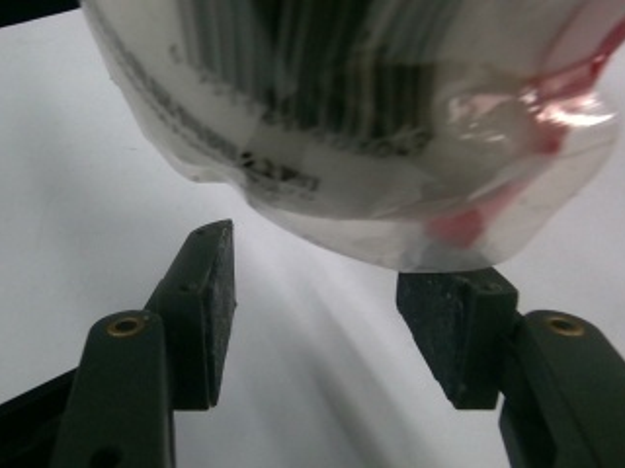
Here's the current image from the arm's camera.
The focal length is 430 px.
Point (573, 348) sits 66 mm from the camera.
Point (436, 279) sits 88 mm from the camera.
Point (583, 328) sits 71 mm from the camera.
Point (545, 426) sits 63 mm from the camera.
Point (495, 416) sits 124 mm from the camera.
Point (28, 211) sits 176 mm from the camera.
